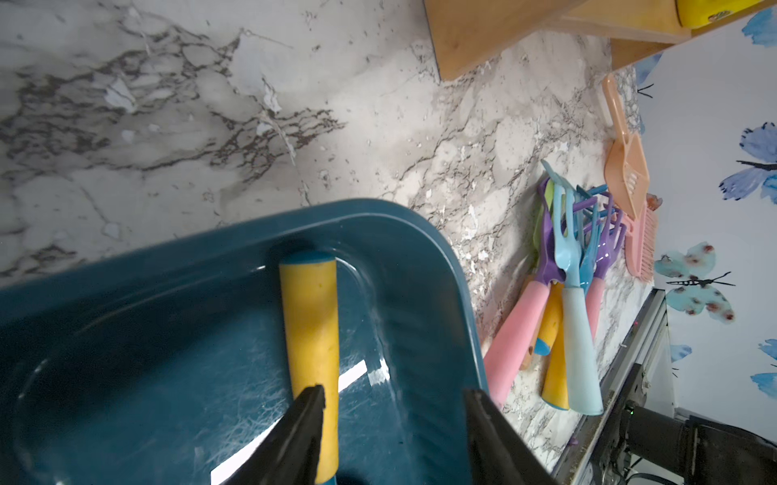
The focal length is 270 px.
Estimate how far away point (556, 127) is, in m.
0.295
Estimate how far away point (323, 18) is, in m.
0.146
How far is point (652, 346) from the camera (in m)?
0.504
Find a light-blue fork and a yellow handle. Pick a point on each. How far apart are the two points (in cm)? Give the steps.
Light-blue fork: pixel (578, 340), depth ≈ 24.9 cm
Yellow handle: pixel (308, 273), depth ≈ 11.5 cm
Difference in the image plane ≈ 21.7 cm
Depth difference = 24.9 − 11.5 = 13.4 cm
Straight-line distance = √(difference in the image plane² + depth difference²) = √(21.7² + 13.4²) = 25.5 cm
